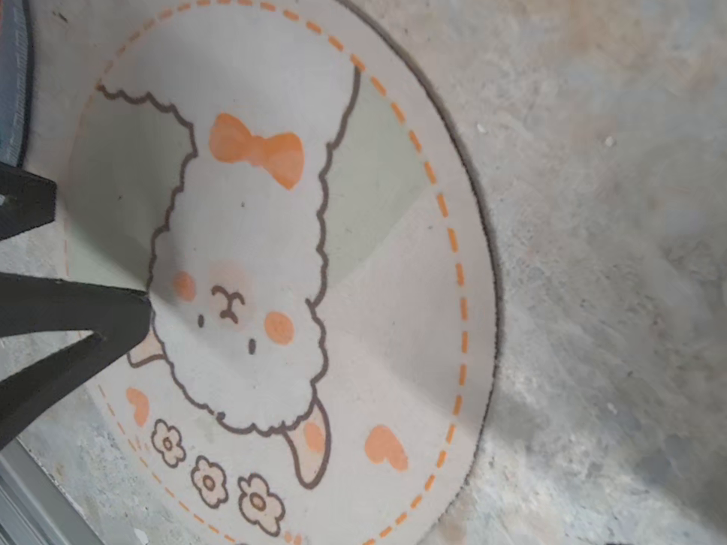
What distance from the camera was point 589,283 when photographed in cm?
10.9

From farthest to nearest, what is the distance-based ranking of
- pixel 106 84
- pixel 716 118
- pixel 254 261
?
pixel 106 84 → pixel 254 261 → pixel 716 118

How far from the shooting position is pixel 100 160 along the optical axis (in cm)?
20.5

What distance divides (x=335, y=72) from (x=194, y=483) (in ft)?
0.506

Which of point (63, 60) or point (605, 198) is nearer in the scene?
point (605, 198)

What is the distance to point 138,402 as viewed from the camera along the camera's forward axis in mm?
218

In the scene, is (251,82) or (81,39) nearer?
(251,82)

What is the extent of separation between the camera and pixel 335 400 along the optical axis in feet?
0.521

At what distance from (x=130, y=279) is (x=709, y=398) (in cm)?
19.6

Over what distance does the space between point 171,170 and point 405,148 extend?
92mm

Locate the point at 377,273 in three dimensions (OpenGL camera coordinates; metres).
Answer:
(0.005, 0.000, -0.143)

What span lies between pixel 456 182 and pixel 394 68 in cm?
3.2

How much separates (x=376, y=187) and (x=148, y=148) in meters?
0.095

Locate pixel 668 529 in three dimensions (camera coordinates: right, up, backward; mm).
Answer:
(70, -55, -107)

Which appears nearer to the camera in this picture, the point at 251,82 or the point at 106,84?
the point at 251,82

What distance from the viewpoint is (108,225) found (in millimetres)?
210

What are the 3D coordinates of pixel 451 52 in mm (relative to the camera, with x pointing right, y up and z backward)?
(22, 49, -120)

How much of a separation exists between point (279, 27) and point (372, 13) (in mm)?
31

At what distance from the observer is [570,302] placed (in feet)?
0.370

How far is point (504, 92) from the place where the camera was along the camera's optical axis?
0.114 metres

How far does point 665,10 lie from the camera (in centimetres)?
9.3

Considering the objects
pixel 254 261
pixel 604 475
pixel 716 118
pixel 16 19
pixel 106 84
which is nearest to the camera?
pixel 716 118

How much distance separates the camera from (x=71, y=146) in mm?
215
